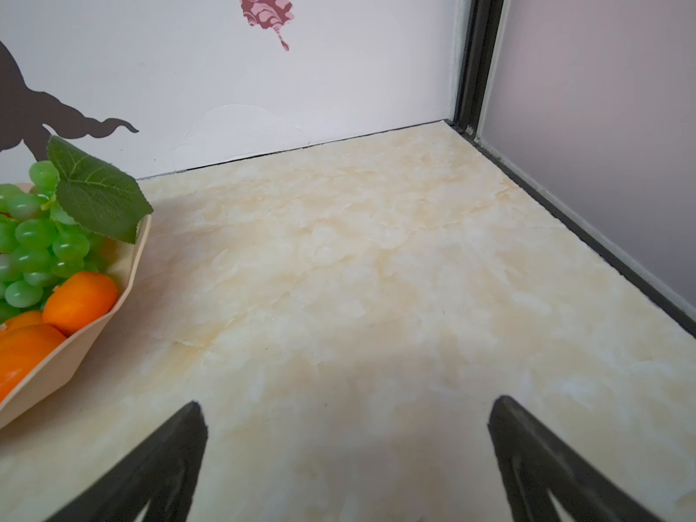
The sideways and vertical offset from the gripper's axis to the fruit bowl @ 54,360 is 15.6cm to the left and 2.9cm down.
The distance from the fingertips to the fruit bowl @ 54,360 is 16.7cm.
